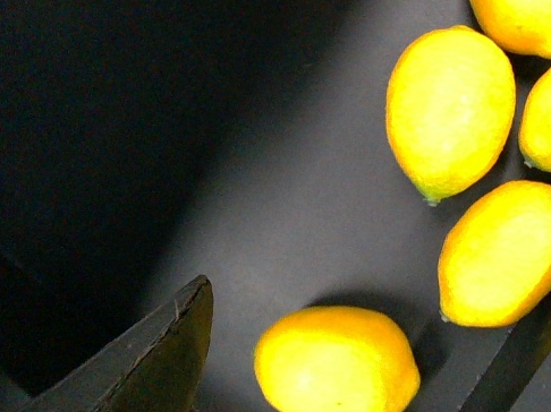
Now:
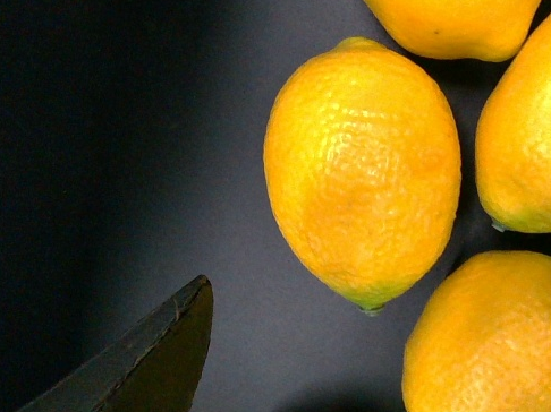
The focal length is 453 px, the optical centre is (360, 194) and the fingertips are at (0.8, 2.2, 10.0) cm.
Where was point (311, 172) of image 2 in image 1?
[424, 89]
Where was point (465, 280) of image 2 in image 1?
[499, 190]
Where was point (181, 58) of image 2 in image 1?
[328, 19]
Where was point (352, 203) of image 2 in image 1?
[448, 111]
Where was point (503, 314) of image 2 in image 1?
[521, 208]
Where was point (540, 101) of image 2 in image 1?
out of view
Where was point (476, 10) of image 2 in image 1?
[547, 18]
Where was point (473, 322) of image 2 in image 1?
[498, 213]
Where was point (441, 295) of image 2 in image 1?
[479, 202]
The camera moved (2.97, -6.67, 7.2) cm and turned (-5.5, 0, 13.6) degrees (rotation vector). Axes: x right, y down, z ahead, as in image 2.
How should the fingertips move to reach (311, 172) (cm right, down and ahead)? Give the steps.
In image 1: (424, 89)
Lens distortion: small
Without the rotation = (424, 89) rotated by (5.5, 0, -13.6) degrees = (393, 30)
Disparity in y = 30 - 172 = -142 px
Pixels from centre = 30 - 194 = -164 px
Depth = (focal length · move down - pixels from centre · move ahead) / disparity = (453 · (-6.67) - (-164) · 7.2) / (-142) = (-3021.51 - (-1180.8)) / (-142) = -1840.71 / (-142) = 13.0 cm
Right of the camera = (x - centre x) · depth / focal length = (311 - 360) · 13.0 / 453 = -1.4 cm
Down from the camera = (y - centre y) · depth / focal length = (172 - 194) · 13.0 / 453 = -0.6 cm
From the fingertips = (right, down, depth) - fingertips = (-1.4, -0.6, 13.0) - (0.8, 2.2, 10.0) = (-2.2, -2.8, 3.0) cm
Would closing now pinch that exact spot? no
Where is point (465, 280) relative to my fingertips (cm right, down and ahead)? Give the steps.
In image 1: (499, 190)
Lens distortion: small
Without the rotation = (499, 190) rotated by (5.5, 0, -13.6) degrees = (490, 114)
Disparity in y = 114 - 280 = -166 px
Pixels from centre = 114 - 194 = -80 px
Depth = (focal length · move down - pixels from centre · move ahead) / disparity = (453 · (-6.67) - (-80) · 7.2) / (-166) = (-3021.51 - (-576)) / (-166) = -2445.51 / (-166) = 14.7 cm
Right of the camera = (x - centre x) · depth / focal length = (465 - 360) · 14.7 / 453 = 3.4 cm
Down from the camera = (y - centre y) · depth / focal length = (280 - 194) · 14.7 / 453 = 2.8 cm
From the fingertips = (right, down, depth) - fingertips = (3.4, 2.8, 14.7) - (0.8, 2.2, 10.0) = (2.6, 0.6, 4.7) cm
Would closing now pinch that exact spot? no
